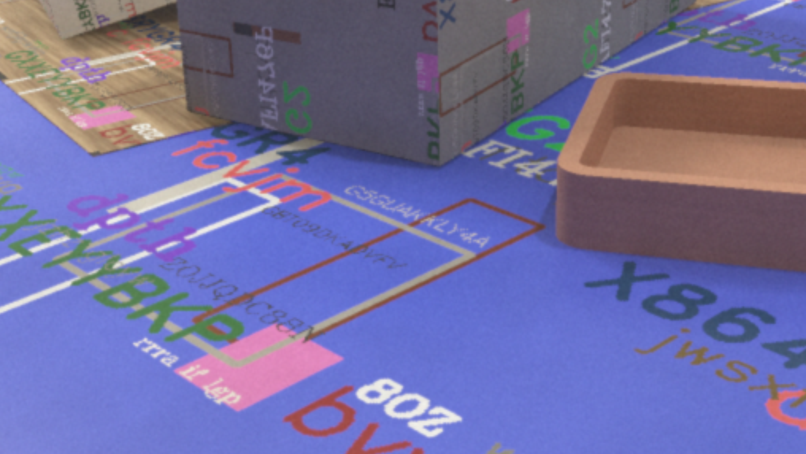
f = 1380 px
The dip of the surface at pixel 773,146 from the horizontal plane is 0°.
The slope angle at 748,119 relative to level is 90°.
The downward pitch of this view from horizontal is 25°.
